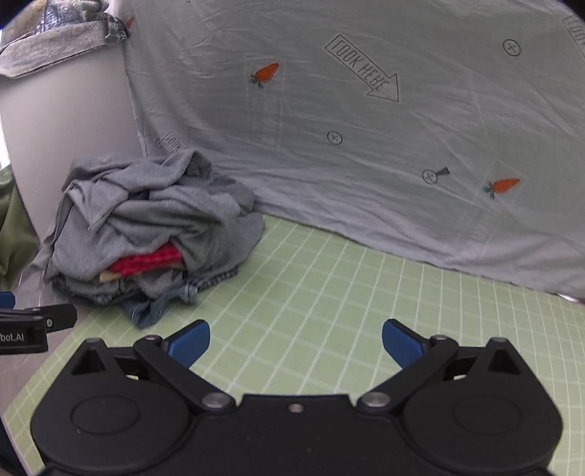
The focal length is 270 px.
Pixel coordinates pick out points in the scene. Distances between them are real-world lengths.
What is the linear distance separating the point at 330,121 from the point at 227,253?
0.310 meters

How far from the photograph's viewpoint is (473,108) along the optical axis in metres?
0.317

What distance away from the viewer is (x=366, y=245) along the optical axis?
20.61 inches

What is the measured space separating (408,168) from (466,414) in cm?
47.5

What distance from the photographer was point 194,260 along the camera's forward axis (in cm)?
39.8

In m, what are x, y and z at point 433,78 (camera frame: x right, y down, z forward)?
(0.216, -0.274, 0.322)

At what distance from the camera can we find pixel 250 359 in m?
0.330

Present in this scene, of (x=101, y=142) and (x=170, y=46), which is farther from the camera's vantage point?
(x=101, y=142)

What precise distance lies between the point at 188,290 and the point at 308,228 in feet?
0.957

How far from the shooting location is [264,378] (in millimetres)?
308

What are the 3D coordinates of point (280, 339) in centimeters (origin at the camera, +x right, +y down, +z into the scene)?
(-2.3, 11.9, 35.7)

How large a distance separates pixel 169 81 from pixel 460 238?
764 mm

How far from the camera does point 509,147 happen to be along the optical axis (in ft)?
1.047

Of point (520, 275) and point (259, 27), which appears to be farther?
point (520, 275)

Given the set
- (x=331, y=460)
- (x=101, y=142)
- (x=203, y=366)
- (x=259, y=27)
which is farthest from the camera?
(x=101, y=142)

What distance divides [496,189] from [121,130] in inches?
36.37

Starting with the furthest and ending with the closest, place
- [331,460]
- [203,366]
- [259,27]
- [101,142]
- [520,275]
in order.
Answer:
[101,142], [520,275], [259,27], [203,366], [331,460]

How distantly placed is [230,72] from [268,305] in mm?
458

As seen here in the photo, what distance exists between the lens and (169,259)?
37.3 cm

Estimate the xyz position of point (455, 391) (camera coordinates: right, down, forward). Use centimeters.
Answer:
(3.9, 3.4, 5.1)

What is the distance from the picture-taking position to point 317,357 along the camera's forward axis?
0.332 metres

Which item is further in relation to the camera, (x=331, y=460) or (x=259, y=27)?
(x=259, y=27)

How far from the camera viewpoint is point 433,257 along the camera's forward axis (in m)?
0.479
